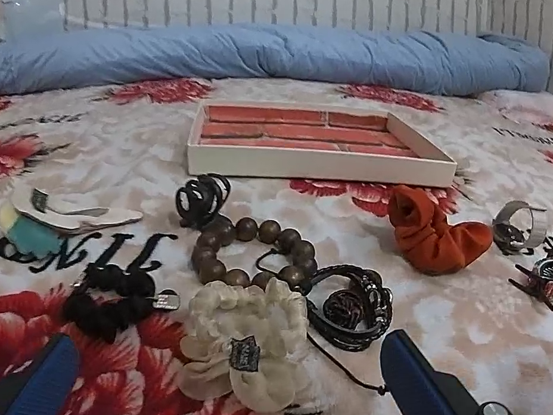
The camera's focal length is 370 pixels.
- the cream scrunchie at (x=226, y=314) breadth: 2.5 inches
- farther target (the orange scrunchie at (x=434, y=247), the cream scrunchie at (x=226, y=314)): the orange scrunchie
